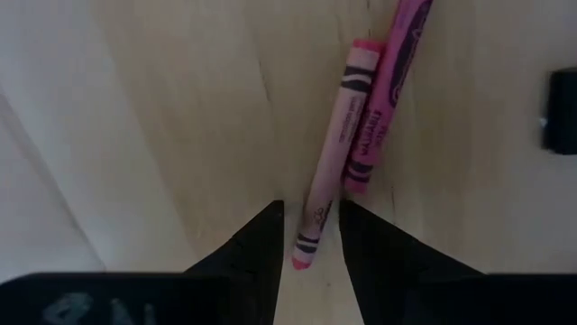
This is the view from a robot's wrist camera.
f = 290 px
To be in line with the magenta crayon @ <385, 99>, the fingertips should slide 0.8in right.
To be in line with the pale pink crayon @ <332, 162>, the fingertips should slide 0.2in right.
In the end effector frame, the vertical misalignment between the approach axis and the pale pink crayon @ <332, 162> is 0.8in up.
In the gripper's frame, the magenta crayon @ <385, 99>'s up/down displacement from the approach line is 1.7in up.
